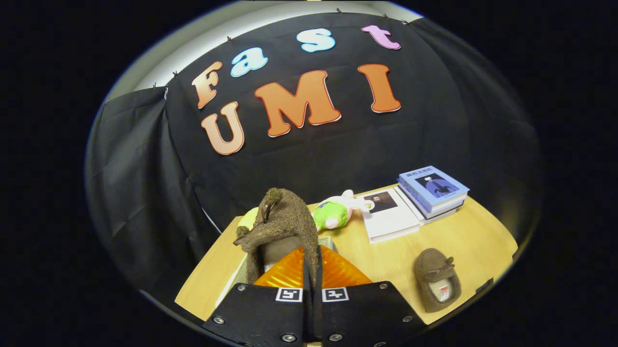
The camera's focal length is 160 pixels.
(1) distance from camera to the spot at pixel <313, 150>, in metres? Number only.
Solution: 0.715
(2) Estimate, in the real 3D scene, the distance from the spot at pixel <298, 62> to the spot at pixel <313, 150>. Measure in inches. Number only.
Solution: 20.4
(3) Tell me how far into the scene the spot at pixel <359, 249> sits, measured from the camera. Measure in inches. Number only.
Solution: 15.3
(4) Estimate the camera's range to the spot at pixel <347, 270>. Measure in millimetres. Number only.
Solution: 91
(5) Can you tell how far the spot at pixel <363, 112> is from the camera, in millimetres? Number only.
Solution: 629
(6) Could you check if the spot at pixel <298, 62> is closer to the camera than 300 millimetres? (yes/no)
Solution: No
